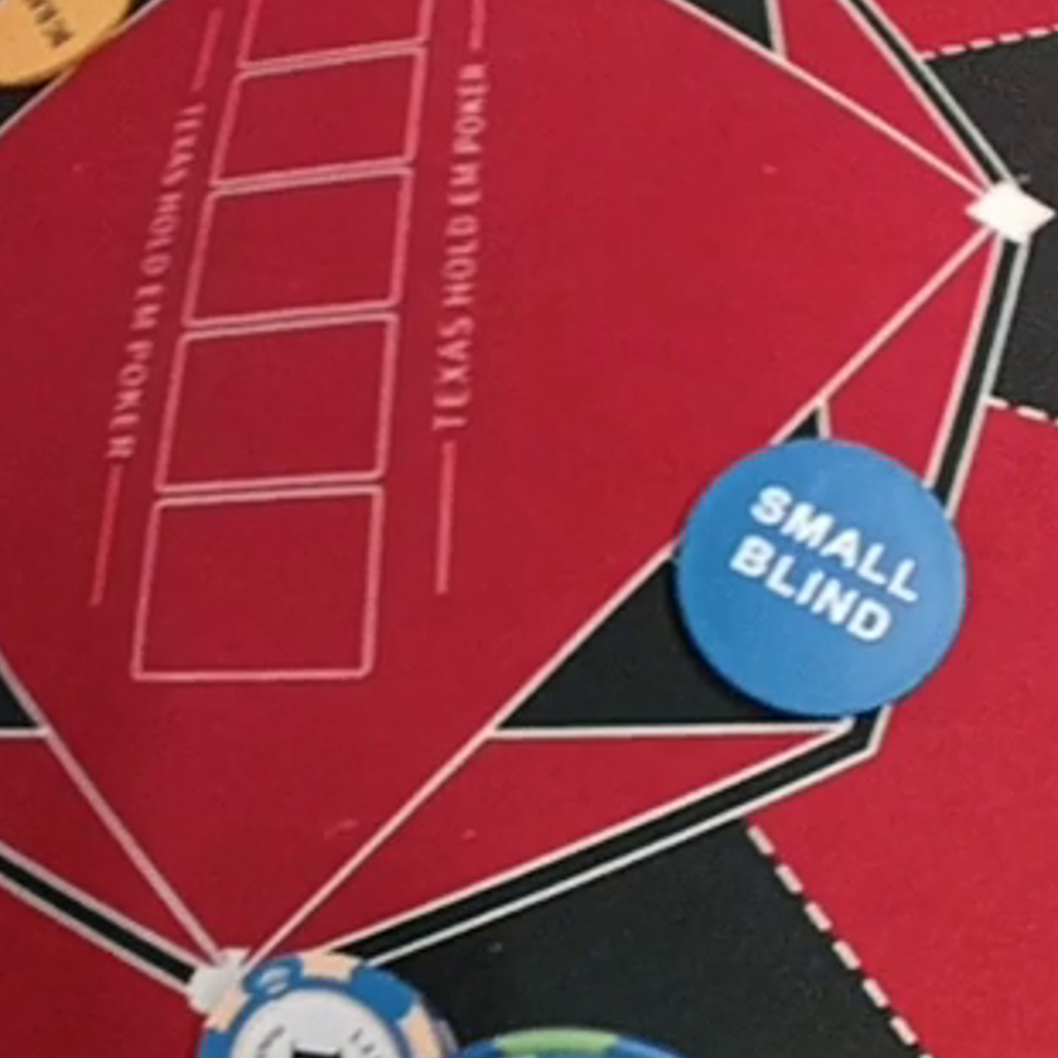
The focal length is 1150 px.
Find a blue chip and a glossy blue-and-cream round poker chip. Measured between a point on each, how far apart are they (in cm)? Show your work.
Blue chip: pixel (820, 581), depth ≈ 18.6 cm
Glossy blue-and-cream round poker chip: pixel (312, 1042), depth ≈ 16.5 cm
Gap in the image plane ≈ 10.7 cm
Depth gap = 18.6 − 16.5 = 2.1 cm
Distance = √(gap in the image plane² + depth gap²) = √(10.7² + 2.1²) = 10.9 cm
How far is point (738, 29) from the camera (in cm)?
22.9
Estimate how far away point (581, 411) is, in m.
0.205
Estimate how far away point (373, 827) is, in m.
0.188
